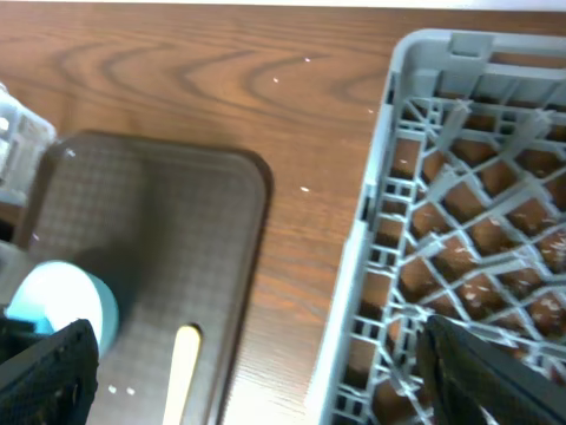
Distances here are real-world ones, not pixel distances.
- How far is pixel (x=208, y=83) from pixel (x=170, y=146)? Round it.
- 9 cm
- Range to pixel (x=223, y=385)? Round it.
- 37 cm
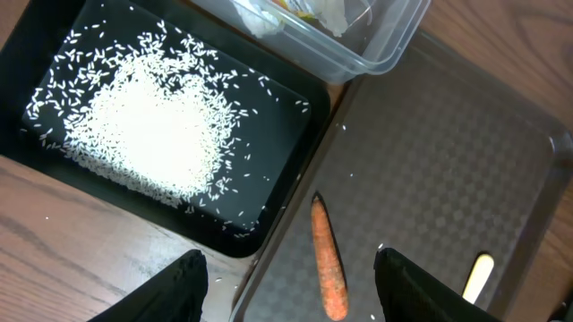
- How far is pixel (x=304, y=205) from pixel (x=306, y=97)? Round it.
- 12 cm
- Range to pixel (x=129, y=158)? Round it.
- 29 cm
